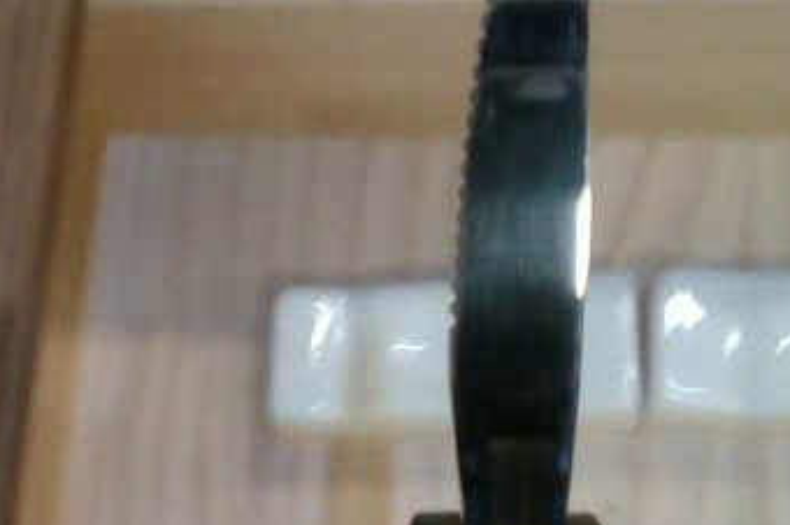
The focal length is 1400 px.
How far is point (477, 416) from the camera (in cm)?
16.0
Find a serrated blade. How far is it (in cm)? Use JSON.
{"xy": [526, 198], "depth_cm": 14.9}
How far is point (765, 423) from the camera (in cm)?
38.7
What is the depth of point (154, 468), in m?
0.430
